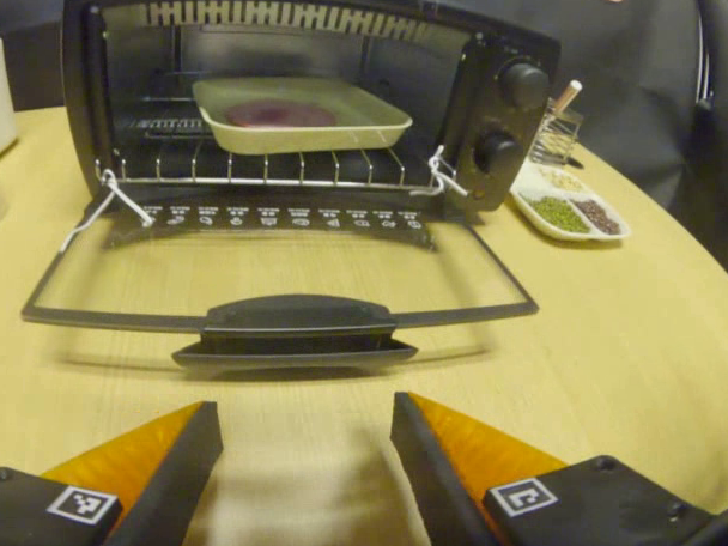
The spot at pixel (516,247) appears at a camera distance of 33 cm.
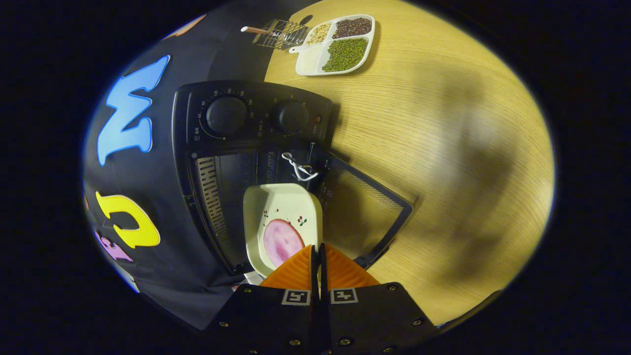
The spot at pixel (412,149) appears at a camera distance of 14 cm.
